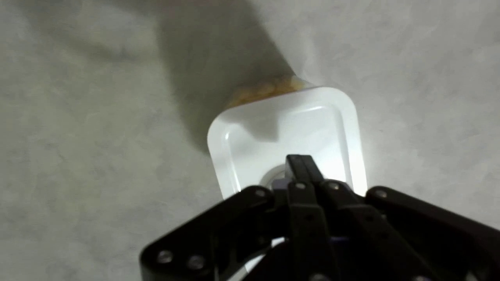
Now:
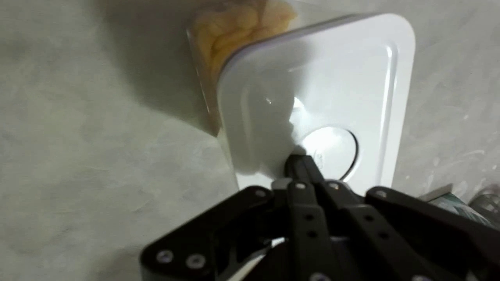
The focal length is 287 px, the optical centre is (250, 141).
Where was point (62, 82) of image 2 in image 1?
[152, 136]
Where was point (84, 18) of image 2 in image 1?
[173, 97]
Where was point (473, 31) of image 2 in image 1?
out of view
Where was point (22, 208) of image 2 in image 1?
[106, 224]
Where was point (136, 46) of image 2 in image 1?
[202, 116]
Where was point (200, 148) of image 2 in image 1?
hidden
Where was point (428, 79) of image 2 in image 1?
[469, 165]
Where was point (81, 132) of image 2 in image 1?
[156, 173]
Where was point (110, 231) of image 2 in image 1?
hidden
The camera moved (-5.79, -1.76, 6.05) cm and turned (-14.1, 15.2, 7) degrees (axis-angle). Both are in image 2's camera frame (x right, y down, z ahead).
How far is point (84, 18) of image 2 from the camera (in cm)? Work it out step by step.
Match in image 1: (173, 97)
Lens distortion: small
Without the rotation = (173, 97) rotated by (14.1, -15.2, -7) degrees = (62, 27)
Disparity in x = 62 - 84 = -22 px
Pixels from centre = 62 - 250 = -188 px
Depth = (focal length × move right - pixels from centre × move ahead) / disparity = (287 × (-5.79) - (-188) × 6.05) / (-22) = (-1661.73 - (-1137.4)) / (-22) = -524.33 / (-22) = 23.8 cm
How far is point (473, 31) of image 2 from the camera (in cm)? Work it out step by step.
Match in image 1: out of view, so can't triangulate
Depth ≈ 36.4 cm
